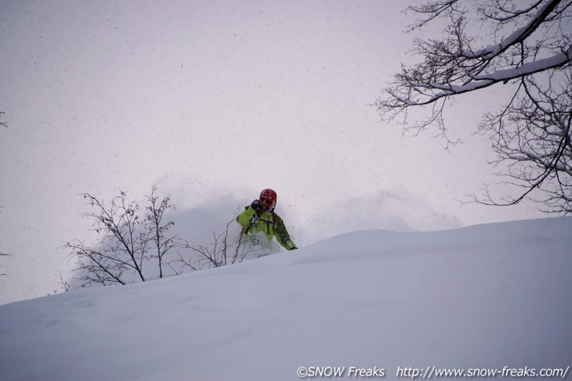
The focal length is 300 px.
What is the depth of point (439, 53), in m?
2.570
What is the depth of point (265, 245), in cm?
412.2
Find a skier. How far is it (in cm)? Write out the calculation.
Position in the image: (264, 222)
Edges: (252, 201), (287, 249)
Size in pixels = sqrt((287 - 252)^2 + (249 - 201)^2) = 59 px
True size ≈ 79.6 cm
Distance = focal length * true size / size in pixels = 300 * 79.6 / 59 = 404.7 cm
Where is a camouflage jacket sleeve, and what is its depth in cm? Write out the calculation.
Position in the image: (283, 235)
Edges: (276, 215), (290, 249)
Size in pixels = sqrt((290 - 276)^2 + (249 - 215)^2) = 37 px
True size ≈ 49.6 cm
Distance = focal length * true size / size in pixels = 300 * 49.6 / 37 = 402.2 cm
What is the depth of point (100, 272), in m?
3.537
